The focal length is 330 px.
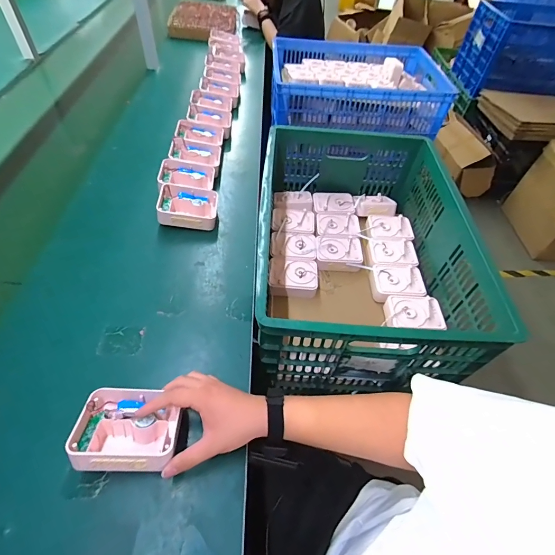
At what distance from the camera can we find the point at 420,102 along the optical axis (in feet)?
3.89

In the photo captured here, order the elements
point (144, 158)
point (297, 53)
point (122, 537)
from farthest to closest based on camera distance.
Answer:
1. point (297, 53)
2. point (144, 158)
3. point (122, 537)

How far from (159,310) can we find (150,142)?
53.6 centimetres

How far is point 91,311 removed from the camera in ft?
1.95

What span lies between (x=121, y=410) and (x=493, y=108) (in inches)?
88.19

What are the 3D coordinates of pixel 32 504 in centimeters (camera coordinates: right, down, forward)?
(-31.9, 29.5, 42.8)

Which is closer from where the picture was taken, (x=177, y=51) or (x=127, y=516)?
(x=127, y=516)

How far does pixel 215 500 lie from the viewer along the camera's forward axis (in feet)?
1.47

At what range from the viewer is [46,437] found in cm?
46.6

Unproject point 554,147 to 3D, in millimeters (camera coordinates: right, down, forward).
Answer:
(1395, -653, 1654)

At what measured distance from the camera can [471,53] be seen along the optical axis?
77.47 inches

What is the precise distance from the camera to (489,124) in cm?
187.2

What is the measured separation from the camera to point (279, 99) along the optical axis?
3.832 ft

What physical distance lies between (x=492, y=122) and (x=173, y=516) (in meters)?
2.27

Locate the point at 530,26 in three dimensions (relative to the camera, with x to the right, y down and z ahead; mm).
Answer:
(1497, -1484, 1946)

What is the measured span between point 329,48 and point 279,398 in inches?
60.15

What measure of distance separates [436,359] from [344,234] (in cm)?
42.7

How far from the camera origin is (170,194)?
0.76m

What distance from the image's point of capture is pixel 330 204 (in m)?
1.02

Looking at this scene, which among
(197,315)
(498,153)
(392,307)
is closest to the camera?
(197,315)

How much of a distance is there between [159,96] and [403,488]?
1288 millimetres

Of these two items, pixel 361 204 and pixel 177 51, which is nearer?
pixel 361 204

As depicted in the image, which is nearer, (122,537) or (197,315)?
(122,537)
